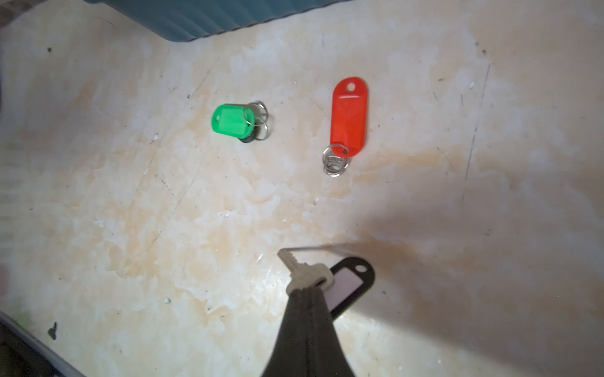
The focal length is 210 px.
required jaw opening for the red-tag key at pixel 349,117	2.2 cm
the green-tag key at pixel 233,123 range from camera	16.4 cm
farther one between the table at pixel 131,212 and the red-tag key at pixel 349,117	The table
